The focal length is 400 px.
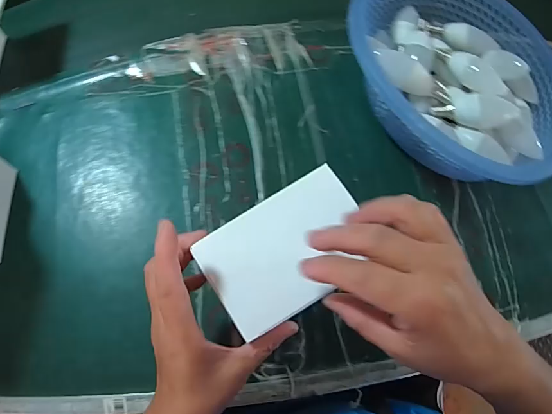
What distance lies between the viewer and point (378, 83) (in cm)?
34.0

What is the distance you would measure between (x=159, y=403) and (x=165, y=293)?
9.1 cm

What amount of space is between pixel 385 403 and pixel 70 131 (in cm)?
48.5

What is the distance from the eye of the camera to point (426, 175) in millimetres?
426

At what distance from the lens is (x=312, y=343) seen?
35.9 cm

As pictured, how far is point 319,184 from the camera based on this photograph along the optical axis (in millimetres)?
285

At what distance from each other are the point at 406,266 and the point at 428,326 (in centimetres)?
3.4

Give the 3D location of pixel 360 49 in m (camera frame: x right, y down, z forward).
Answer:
(0.085, -0.149, 0.350)

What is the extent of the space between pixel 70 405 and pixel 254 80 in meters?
0.41

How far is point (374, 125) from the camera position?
44.1 cm

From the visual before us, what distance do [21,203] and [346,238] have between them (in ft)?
1.21

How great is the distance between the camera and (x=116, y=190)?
0.39 metres

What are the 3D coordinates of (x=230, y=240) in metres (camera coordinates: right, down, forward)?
(-0.031, 0.023, 0.268)

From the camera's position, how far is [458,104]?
1.207 ft

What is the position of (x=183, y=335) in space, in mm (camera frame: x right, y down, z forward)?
(-55, 79, 228)

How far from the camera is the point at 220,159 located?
414 millimetres

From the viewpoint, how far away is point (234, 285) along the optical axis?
258 mm
